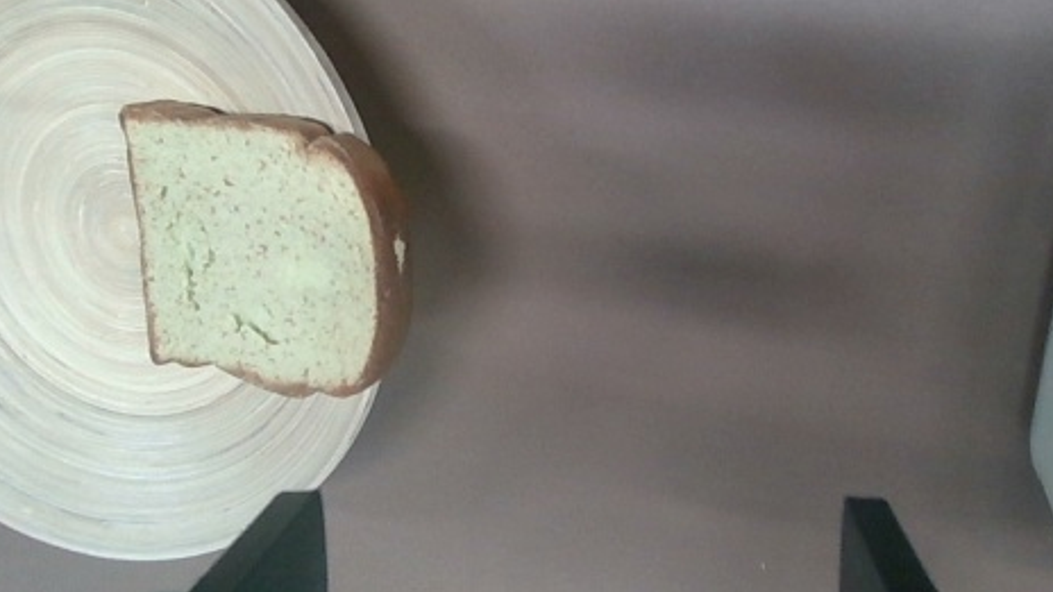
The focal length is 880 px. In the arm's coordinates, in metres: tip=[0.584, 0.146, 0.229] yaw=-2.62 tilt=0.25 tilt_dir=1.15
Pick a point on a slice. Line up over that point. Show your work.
Slice: pixel (259, 252)
Where the gripper would land: (726, 203)
Gap right in the image: about -0.198 m
Gap up in the image: about -0.019 m
Image right, in the arm's axes = (cos(yaw), sin(yaw)) = (cos(-2.62), sin(-2.62)) = (-0.867, -0.498)
Image up, in the arm's axes = (-sin(yaw), cos(yaw)) = (0.498, -0.867)
Move = gap right * image right + gap up * image up = -0.198 * (-0.867, -0.498) + (-0.019) * (0.498, -0.867) = (0.162, 0.115) m
Goal = tip + move = (0.584, 0.146) + (0.162, 0.115) = (0.746, 0.261) m
Length of the move = sqrt(0.162^2 + 0.115^2) = 0.199 m
Already lined up (within 0.02 m)? 0.199 >= 0.02, so no
